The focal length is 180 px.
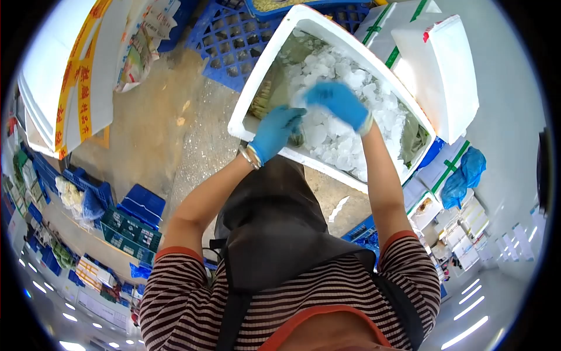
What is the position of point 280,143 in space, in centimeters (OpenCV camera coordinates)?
(0.8, -6.1, 36.0)

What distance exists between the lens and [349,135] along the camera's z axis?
0.486 metres

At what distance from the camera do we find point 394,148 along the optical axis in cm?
52.3

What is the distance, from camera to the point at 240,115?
1.400 feet

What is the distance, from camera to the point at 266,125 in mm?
359

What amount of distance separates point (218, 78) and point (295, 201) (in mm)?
837

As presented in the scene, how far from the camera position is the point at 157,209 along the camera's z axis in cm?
146.3

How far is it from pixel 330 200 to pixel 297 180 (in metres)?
1.168

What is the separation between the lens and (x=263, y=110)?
1.771 ft

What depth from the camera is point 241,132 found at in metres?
0.456

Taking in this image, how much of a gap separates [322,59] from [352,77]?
0.100 m

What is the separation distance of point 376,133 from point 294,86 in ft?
0.841

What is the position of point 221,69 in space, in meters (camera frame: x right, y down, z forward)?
(-0.319, -0.603, 0.883)

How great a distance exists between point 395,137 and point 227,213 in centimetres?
60.0

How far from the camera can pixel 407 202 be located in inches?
45.44

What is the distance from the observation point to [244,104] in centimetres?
41.2

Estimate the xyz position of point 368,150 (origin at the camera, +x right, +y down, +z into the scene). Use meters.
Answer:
(0.188, -0.047, 0.334)

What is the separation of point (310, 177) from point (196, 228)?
4.407 ft
